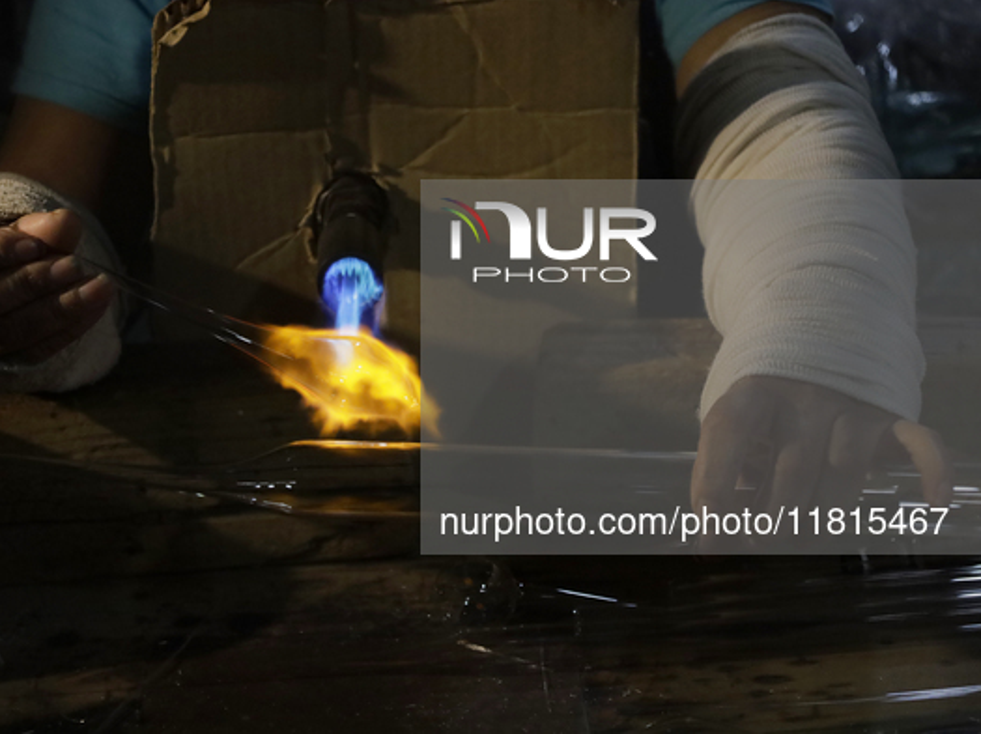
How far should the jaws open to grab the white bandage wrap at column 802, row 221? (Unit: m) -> 0.117 m
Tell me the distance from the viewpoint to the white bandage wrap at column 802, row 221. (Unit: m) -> 0.566 m
